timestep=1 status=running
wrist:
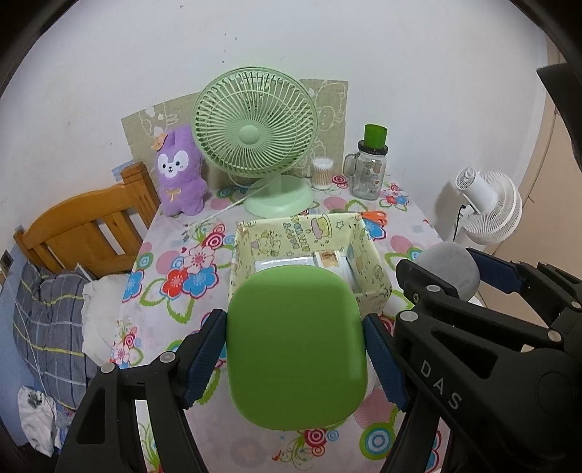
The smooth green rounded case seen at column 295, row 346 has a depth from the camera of 10.4 cm.
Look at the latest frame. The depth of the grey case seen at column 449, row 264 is 11.6 cm.
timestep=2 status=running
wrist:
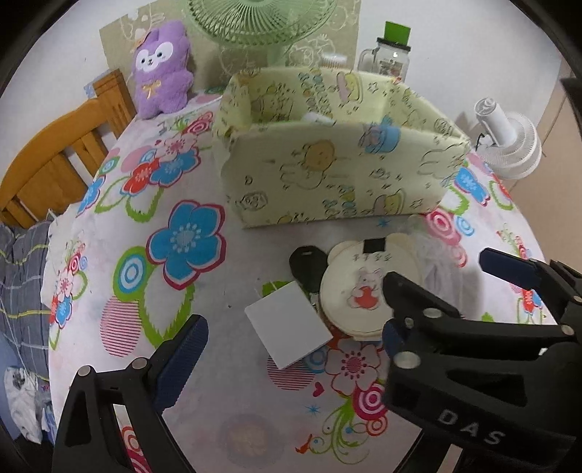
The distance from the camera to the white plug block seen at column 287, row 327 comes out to 13.2 cm.
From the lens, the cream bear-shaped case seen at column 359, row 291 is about 14.6 cm away.
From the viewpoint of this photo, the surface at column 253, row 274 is 17.6 cm away.
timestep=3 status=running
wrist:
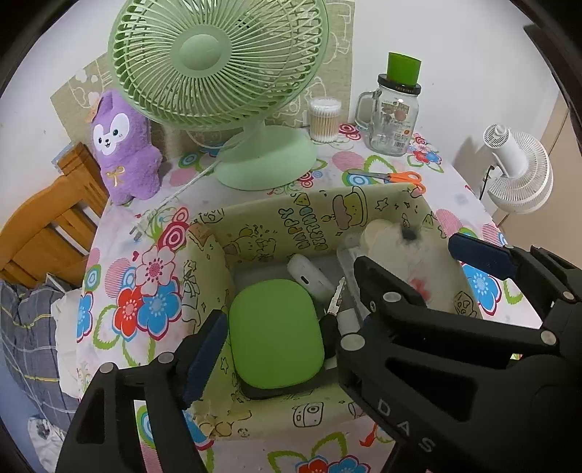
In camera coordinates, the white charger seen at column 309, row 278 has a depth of 18.9 cm.
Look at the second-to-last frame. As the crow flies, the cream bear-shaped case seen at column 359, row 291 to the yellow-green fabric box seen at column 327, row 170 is 8.3 cm.
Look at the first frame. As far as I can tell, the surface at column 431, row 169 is 65.4 cm from the camera.
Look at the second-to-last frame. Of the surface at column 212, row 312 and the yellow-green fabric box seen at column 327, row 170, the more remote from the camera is the surface at column 212, row 312.
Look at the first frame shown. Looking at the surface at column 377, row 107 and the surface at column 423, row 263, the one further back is the surface at column 377, row 107.
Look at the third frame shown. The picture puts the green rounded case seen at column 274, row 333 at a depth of 17.0 cm.
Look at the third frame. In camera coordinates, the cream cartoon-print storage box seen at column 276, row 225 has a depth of 18.4 cm.
